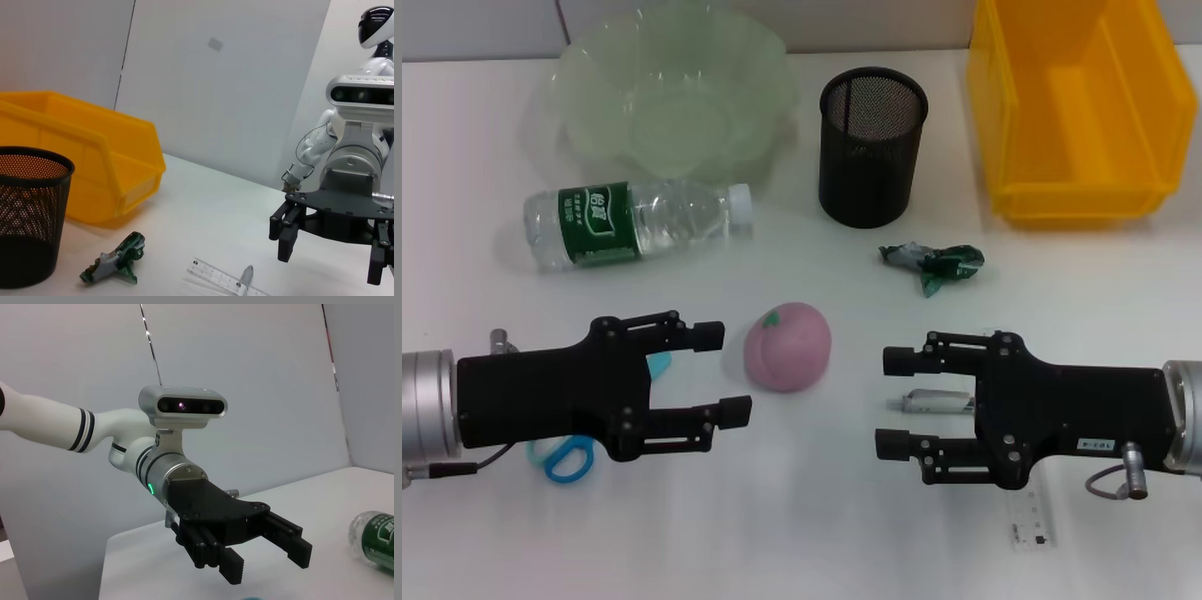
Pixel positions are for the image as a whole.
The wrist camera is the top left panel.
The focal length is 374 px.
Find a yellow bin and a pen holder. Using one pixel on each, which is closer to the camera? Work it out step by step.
Yellow bin: at (93, 166), depth ≈ 44.8 cm
Pen holder: at (27, 222), depth ≈ 32.2 cm
Depths: 32.2 < 44.8
Answer: pen holder
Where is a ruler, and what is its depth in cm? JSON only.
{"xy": [219, 277], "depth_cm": 42.3}
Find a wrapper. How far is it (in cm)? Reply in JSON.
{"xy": [113, 267], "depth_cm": 37.7}
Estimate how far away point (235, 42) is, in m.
0.817
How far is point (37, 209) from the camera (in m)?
0.322
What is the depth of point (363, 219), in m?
0.328
